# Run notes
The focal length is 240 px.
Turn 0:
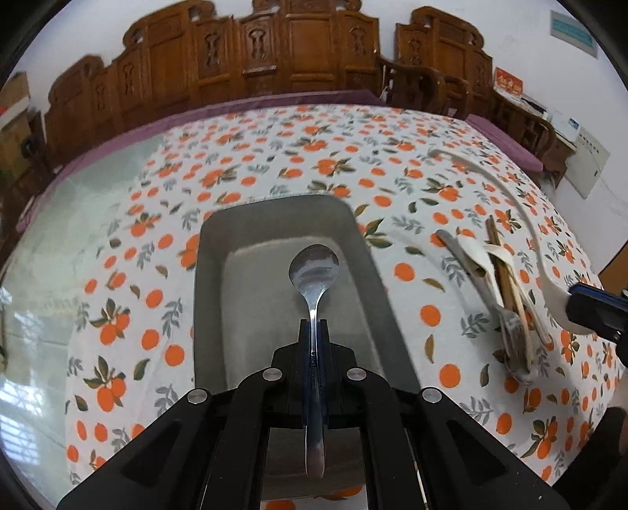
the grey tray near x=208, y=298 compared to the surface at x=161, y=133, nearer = The grey tray near x=208, y=298.
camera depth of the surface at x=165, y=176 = 324 mm.
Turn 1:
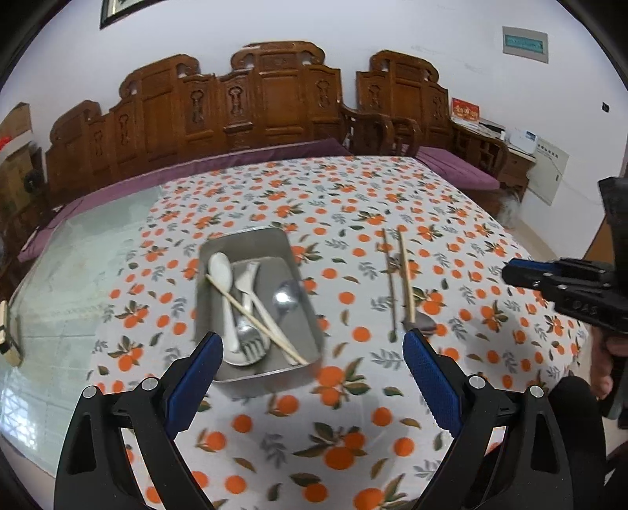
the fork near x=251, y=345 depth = 245 mm.
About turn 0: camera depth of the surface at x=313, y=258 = 168 mm.
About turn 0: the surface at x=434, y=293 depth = 206 mm.
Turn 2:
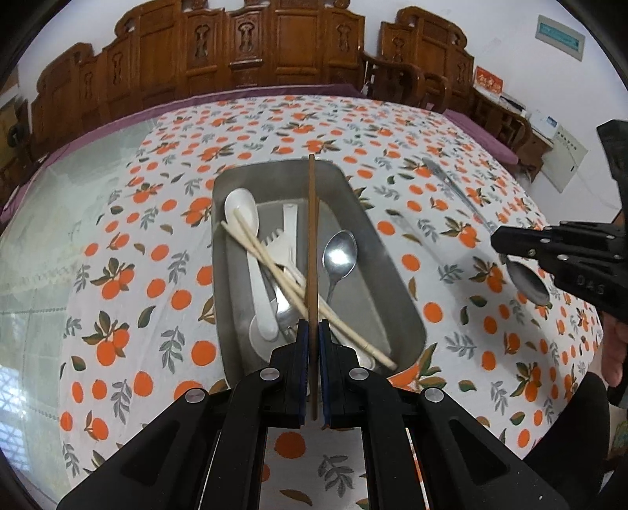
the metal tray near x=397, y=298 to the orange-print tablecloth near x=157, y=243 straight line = 238 mm.
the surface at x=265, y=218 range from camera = 245 mm.
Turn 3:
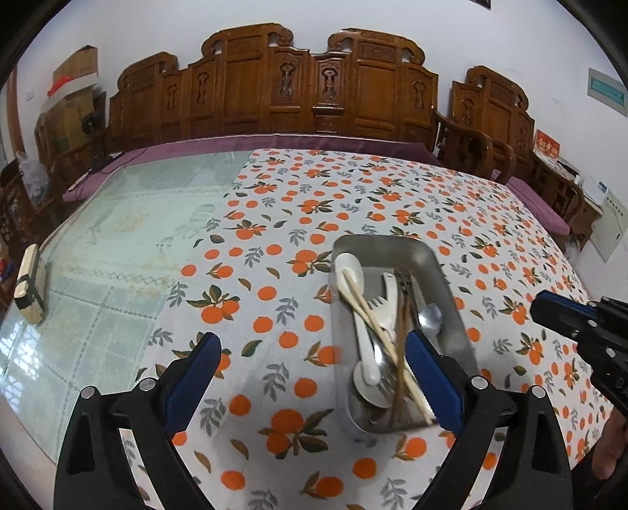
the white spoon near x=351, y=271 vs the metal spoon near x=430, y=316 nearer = The metal spoon.
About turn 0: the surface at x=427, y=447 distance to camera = 49 mm.
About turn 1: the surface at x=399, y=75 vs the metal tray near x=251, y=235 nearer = The metal tray near x=251, y=235.
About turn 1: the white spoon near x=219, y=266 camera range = 319 mm.
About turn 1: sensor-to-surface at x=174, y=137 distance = 1036 mm.
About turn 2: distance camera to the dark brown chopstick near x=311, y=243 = 169 mm.
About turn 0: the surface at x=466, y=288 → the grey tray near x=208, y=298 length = 236 mm.
